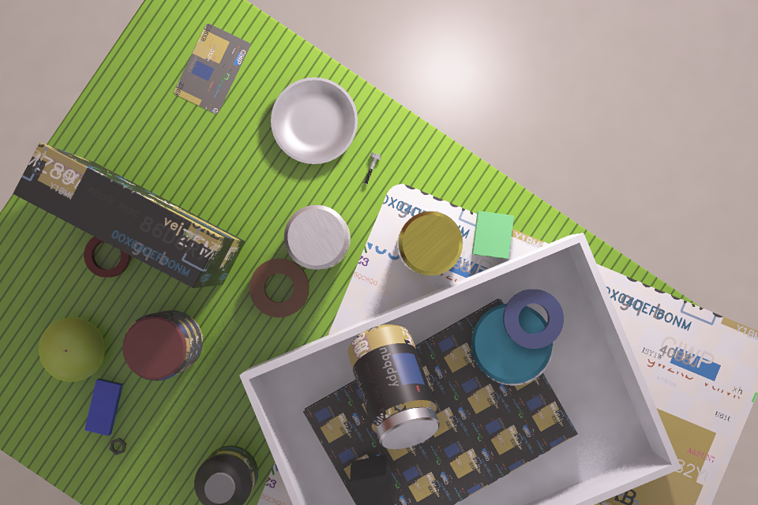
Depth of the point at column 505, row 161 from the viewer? 2.44 meters
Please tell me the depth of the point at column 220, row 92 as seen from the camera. 1.79 meters
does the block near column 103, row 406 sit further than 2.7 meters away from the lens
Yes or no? no
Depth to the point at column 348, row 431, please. 1.75 meters
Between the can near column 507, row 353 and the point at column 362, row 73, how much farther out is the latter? 0.73 meters
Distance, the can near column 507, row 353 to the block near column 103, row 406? 0.44 meters
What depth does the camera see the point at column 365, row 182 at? 1.78 meters
